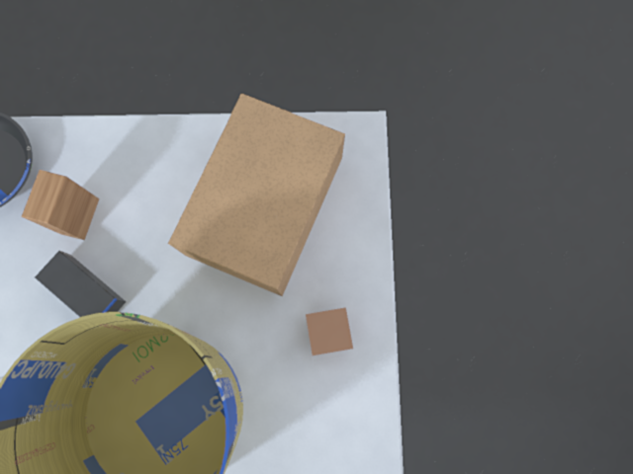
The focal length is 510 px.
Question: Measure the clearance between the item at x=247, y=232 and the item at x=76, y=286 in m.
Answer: 0.061 m

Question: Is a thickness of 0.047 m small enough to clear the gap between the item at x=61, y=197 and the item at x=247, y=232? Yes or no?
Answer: yes

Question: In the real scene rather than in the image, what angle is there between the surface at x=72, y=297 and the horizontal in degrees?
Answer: 0 degrees

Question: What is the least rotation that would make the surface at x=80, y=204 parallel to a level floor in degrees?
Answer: 90 degrees

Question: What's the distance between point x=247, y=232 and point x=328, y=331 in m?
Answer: 0.098 m

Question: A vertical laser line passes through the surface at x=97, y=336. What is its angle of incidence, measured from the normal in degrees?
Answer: 86 degrees

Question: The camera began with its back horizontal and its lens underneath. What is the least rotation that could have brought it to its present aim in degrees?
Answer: 12 degrees

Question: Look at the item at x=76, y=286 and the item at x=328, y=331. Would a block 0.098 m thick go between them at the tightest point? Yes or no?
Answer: yes

